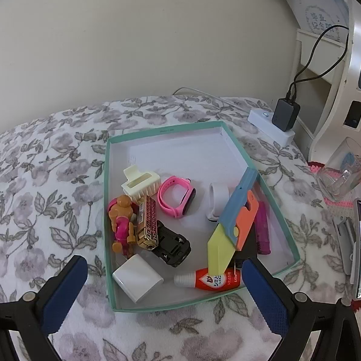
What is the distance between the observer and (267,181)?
0.30 metres

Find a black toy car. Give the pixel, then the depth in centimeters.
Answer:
(172, 246), 19.1 centimeters

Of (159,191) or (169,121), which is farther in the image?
(169,121)

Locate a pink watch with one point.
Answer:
(176, 198)

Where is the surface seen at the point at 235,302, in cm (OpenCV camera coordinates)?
(6.9, 14.1, 18.1)

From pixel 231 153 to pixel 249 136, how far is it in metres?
0.09

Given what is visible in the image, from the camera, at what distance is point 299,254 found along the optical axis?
0.610 ft

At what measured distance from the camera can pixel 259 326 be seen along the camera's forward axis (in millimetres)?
157

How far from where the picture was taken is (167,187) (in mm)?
283

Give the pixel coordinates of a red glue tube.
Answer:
[208, 280]

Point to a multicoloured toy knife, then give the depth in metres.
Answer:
(233,222), 0.178 metres

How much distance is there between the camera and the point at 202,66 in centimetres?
47.8

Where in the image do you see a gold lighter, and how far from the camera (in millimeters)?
(147, 228), 201 millimeters

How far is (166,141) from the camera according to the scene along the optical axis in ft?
1.19

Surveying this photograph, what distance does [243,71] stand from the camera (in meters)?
0.49

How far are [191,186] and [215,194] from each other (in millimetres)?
56

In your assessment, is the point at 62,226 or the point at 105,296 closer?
the point at 105,296

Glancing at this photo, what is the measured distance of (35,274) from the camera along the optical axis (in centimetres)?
18.8

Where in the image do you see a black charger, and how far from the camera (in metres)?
(284, 116), 0.338 metres

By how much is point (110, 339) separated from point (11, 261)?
0.714 ft

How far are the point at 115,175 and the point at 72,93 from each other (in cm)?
42.3

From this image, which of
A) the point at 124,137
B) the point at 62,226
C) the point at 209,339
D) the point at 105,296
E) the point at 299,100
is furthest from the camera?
the point at 299,100

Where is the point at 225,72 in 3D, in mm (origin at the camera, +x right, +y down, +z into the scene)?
(143, -332, 492)
